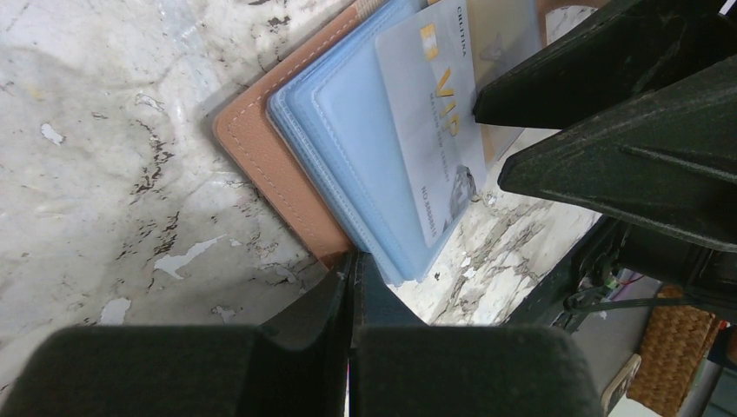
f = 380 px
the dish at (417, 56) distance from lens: Not in view.
camera depth of the point at (163, 283): 11.0 centimeters.
the point at (608, 73) depth (from camera): 14.7 centimeters.
holder (x, y): (270, 166)
